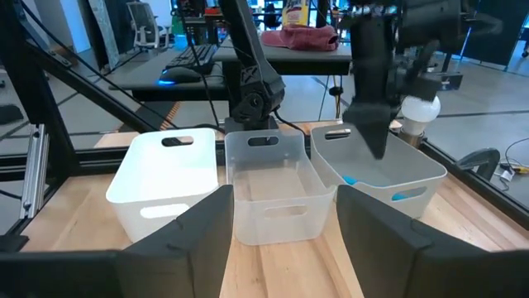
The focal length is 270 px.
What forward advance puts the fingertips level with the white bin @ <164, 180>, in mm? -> 332 mm
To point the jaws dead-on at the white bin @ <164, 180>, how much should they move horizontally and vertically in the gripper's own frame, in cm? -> left by 18.6 cm, then down by 16.2 cm
